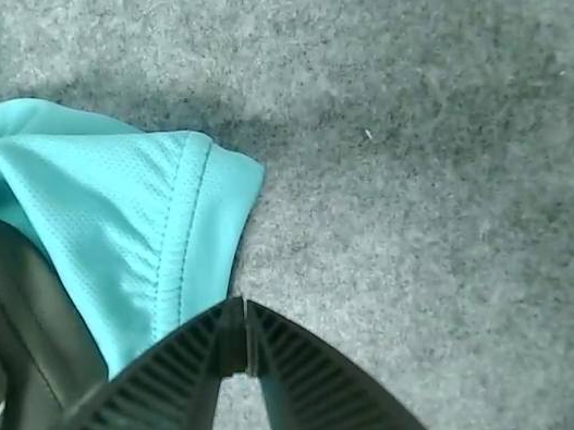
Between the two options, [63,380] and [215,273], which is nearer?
[63,380]

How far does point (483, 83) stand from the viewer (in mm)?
168

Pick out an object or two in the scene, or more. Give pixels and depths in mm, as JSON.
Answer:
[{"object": "teal shirt", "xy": [134, 228], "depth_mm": 147}]

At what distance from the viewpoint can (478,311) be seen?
7.16 inches

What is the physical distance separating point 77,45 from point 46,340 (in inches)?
4.04

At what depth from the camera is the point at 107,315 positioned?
145 mm

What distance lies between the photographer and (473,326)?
0.183 m

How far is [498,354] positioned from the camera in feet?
0.604

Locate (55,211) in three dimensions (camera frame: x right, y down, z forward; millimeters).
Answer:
(-64, -1, 135)

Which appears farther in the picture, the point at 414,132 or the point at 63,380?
the point at 414,132

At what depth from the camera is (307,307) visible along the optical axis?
0.185 meters

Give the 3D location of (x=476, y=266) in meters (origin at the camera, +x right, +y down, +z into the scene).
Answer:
(0.068, 0.018, 0.179)

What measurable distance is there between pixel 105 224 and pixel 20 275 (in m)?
0.027

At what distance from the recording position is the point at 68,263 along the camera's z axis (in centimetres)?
13.7

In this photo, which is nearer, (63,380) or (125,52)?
(63,380)

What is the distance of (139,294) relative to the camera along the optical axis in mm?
152

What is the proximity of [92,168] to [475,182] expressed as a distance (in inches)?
4.95

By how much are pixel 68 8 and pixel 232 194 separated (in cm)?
9.2
